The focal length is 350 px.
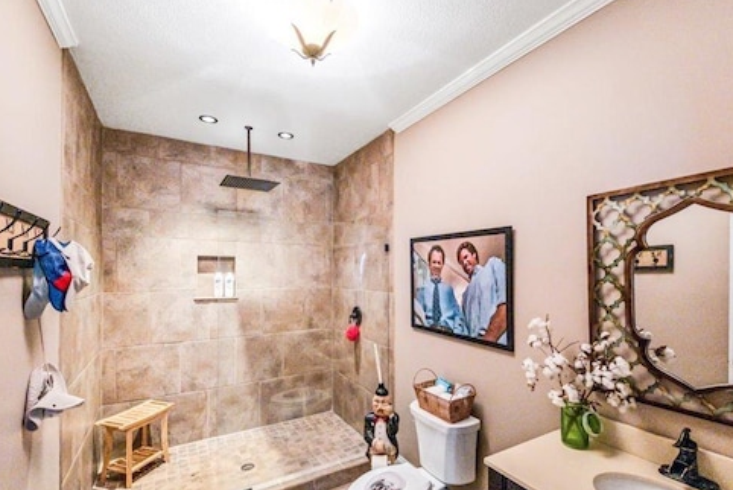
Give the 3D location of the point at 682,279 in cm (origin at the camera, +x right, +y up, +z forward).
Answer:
(111, -12, 118)

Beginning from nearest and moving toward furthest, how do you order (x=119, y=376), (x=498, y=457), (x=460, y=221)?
(x=498, y=457), (x=460, y=221), (x=119, y=376)

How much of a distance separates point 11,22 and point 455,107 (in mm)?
1953

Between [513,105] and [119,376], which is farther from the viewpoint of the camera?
[119,376]

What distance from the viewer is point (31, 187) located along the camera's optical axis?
1383 millimetres

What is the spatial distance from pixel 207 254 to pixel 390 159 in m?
1.78

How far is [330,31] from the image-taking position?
1415mm

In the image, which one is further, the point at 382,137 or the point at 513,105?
the point at 382,137

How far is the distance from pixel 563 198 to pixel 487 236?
0.43 m

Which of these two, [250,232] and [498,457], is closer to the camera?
[498,457]

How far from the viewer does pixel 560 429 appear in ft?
4.71

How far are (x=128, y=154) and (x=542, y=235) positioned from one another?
304 centimetres

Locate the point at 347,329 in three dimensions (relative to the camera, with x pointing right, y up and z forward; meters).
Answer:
(-0.17, -0.80, 3.22)

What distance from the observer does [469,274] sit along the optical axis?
77.6 inches

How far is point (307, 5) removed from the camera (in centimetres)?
136

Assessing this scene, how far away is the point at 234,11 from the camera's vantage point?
154cm

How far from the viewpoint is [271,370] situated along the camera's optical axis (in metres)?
3.26

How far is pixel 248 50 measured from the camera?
181 cm

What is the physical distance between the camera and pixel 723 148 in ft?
3.58

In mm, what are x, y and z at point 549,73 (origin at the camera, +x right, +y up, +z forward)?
(853, 785, 1615)

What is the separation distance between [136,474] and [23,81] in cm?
250

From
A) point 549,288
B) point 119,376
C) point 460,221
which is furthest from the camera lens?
point 119,376

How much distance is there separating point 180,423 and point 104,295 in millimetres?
1204
